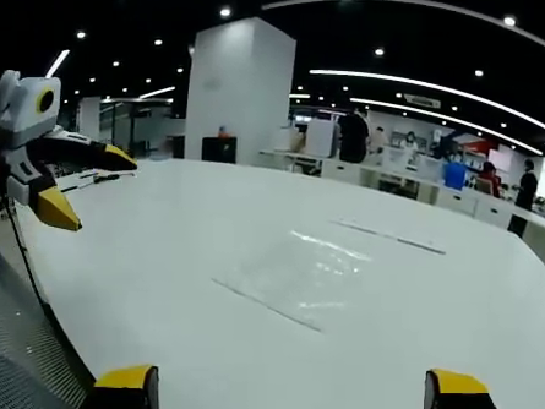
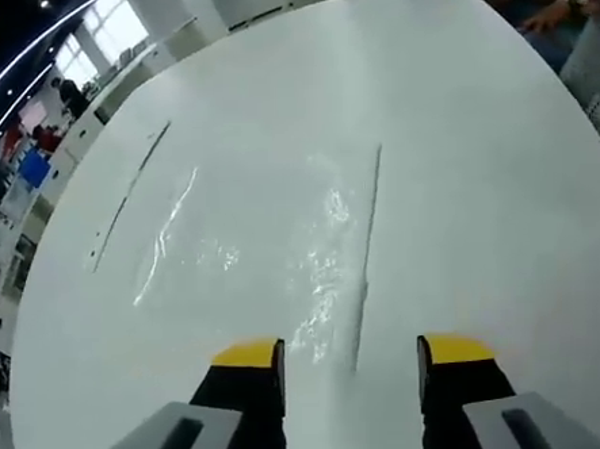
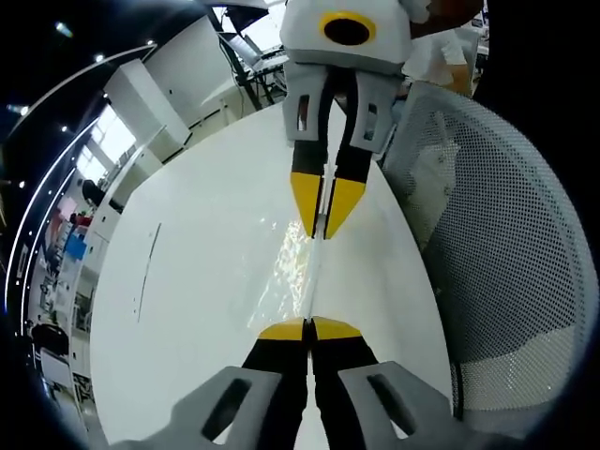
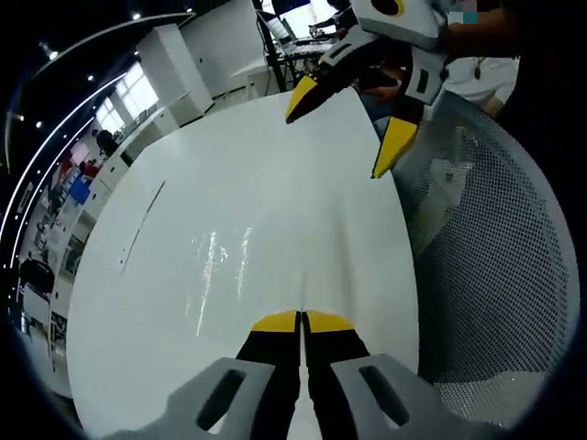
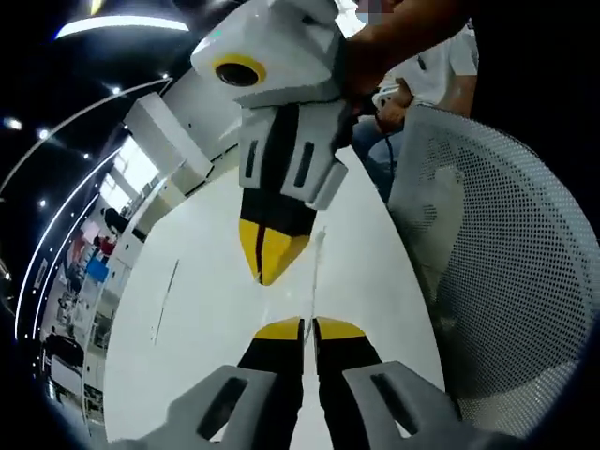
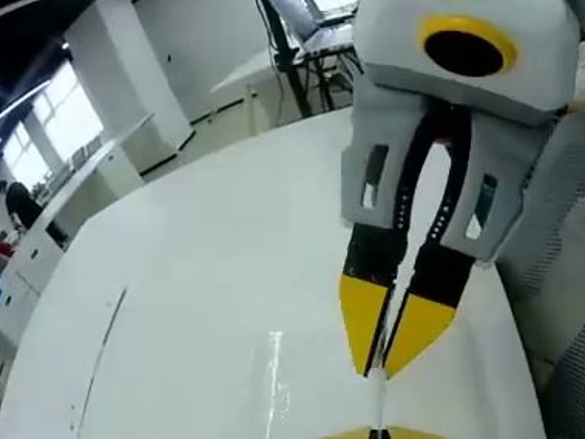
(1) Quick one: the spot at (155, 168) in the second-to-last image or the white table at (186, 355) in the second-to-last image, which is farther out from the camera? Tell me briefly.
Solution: The spot at (155, 168) in the second-to-last image, by depth.
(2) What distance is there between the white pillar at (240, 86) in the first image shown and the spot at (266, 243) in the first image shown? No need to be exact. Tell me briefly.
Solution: Close to 2393 millimetres.
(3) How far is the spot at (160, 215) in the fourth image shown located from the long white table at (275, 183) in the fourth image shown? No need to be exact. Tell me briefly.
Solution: Best guess: 305 millimetres.
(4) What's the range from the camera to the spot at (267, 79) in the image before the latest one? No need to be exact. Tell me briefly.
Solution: 76 millimetres or so.
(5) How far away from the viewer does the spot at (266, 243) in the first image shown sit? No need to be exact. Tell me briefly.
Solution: It's 463 millimetres away.
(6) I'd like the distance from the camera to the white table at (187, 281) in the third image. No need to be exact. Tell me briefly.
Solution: Around 319 millimetres.
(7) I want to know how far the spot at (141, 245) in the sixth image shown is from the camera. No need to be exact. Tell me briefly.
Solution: Approximately 666 millimetres.
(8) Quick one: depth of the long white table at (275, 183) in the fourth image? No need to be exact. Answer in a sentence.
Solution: The long white table at (275, 183) in the fourth image sits about 337 millimetres away.
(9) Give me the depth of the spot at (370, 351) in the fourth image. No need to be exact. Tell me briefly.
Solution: It's 163 millimetres away.
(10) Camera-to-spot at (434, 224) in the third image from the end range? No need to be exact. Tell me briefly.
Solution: It's roughly 209 millimetres from the lens.
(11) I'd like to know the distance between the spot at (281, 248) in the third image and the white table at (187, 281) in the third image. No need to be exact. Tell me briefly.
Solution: Approximately 204 millimetres.
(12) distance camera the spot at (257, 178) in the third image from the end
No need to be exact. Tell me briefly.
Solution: About 360 millimetres from the camera.
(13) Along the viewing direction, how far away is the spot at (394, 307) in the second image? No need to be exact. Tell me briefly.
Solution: About 157 millimetres.
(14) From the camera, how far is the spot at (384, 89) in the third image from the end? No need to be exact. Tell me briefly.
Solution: Looks like 695 millimetres.
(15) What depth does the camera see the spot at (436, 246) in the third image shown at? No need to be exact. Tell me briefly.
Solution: Estimated at 223 millimetres.
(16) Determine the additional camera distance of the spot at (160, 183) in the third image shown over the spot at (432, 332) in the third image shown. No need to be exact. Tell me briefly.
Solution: Looks like 515 millimetres.
